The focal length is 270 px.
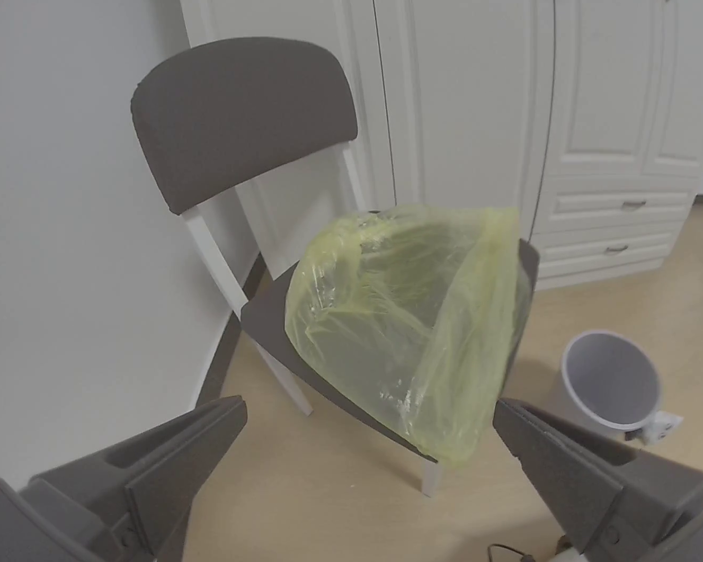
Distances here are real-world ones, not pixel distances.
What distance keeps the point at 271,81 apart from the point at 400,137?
1.037 ft

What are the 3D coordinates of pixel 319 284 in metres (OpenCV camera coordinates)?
(-0.036, 0.004, 0.313)

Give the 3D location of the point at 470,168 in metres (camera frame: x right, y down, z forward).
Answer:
(0.286, -0.272, 0.597)

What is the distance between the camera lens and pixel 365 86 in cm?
49.1

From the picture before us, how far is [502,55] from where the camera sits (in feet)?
1.376

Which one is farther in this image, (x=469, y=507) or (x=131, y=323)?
(x=131, y=323)

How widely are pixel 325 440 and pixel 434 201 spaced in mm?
669

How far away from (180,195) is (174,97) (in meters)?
0.123

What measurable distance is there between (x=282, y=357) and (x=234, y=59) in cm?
41.4

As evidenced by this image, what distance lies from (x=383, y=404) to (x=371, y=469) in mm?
486

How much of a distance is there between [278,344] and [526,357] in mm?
704

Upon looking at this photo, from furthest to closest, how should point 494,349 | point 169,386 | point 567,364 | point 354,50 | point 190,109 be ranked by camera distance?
point 169,386 → point 567,364 → point 354,50 → point 190,109 → point 494,349

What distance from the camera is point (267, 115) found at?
14.06 inches

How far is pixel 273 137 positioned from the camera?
37.6cm

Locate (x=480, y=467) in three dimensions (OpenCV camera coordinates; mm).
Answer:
(285, 430, 518)

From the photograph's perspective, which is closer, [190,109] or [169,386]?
[190,109]

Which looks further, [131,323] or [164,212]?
[164,212]

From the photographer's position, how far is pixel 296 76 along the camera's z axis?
1.225 feet

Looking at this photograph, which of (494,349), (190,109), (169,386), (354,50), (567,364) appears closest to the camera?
(494,349)

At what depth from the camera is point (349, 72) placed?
0.474 meters

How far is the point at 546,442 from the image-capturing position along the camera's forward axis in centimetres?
6.1

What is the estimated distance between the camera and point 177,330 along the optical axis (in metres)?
0.662

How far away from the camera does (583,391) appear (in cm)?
54.3
